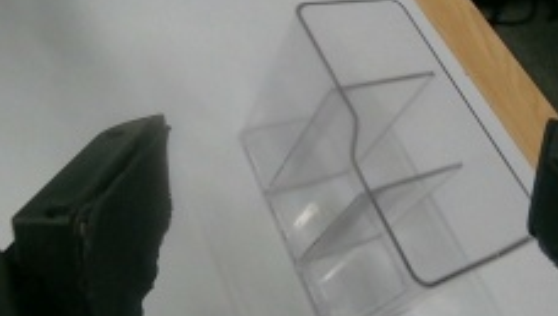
How far is the point at (177,206) from me, looking through this camera, in centimetres? Return JSON.
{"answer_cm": 27.5}
How far is the point at (59,28) from me, looking through this camera, in centimetres? Return JSON.
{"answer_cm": 30.7}
How far is the point at (231,118) from me, looking through this camera, in centimetres? Return JSON.
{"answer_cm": 31.4}
How far is the point at (3,231) from me, looking through this camera, in centimetres? Return JSON.
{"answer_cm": 24.3}
